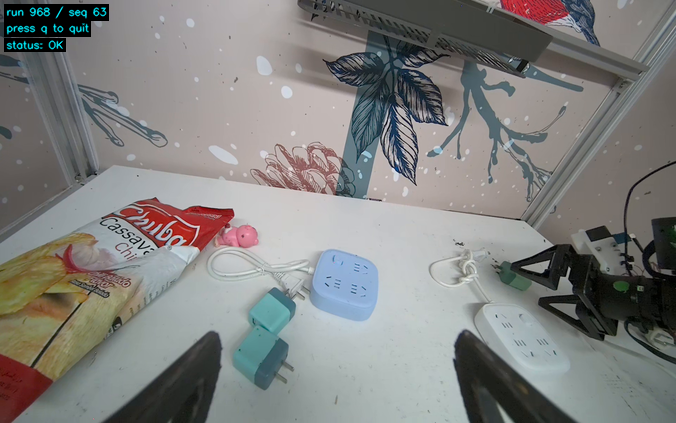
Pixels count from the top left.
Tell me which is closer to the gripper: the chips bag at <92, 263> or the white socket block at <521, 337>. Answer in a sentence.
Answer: If you compare the chips bag at <92, 263> and the white socket block at <521, 337>, the one nearest the gripper jaws is the chips bag.
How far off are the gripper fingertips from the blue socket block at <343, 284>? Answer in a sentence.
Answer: The blue socket block at <343, 284> sits 10.2 inches from the gripper's fingertips.
